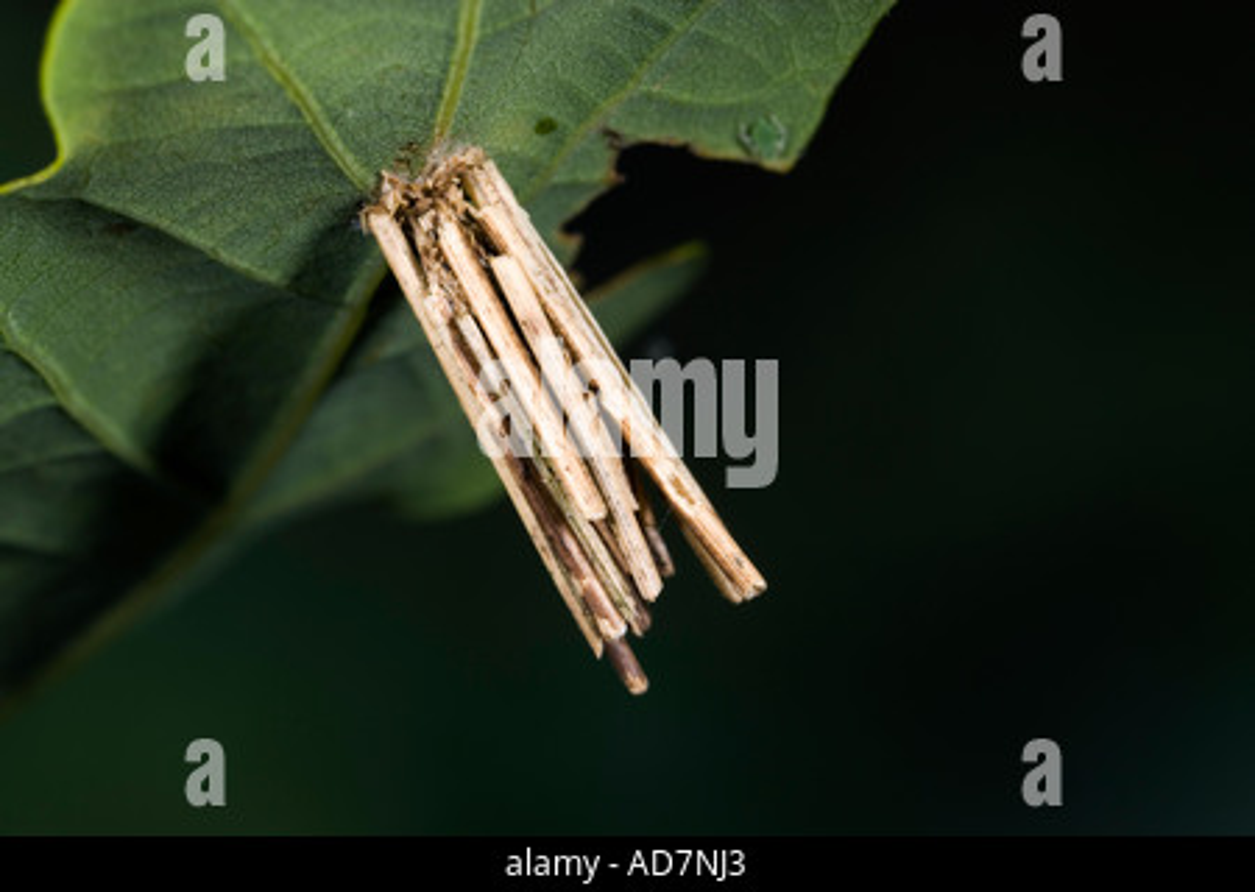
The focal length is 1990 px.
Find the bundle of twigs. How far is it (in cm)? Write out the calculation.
Position in the image: (548, 400)
Opposite edges: (425, 171), (642, 689)
Apparent span = √((642 − 425)² + (689 − 171)²) = 562 px
Real span ≈ 2.1 cm
Distance from the camera = focal length × real span ÷ apparent span = 1990 × 2.1 ÷ 562 = 7.4 cm
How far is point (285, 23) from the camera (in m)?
0.069
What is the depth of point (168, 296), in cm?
8.3
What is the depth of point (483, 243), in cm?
7.6
